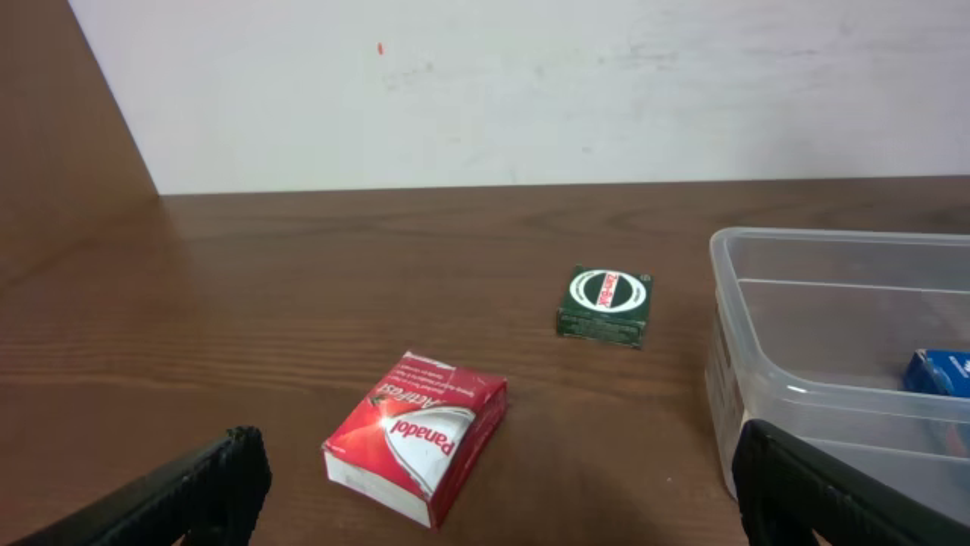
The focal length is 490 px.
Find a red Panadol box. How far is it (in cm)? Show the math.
Position in the image: (417, 457)
Opposite edges: (374, 499), (450, 366)
Apparent size = sqrt((450 - 374)**2 + (499 - 366)**2) = 153 px
Actual size ~ 8.2 cm
Depth = focal length * actual size / apparent size = 490 * 8.2 / 153 = 26.3 cm
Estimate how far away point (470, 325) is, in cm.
39.3
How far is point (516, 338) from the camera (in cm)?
37.4
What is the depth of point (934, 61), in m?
0.492
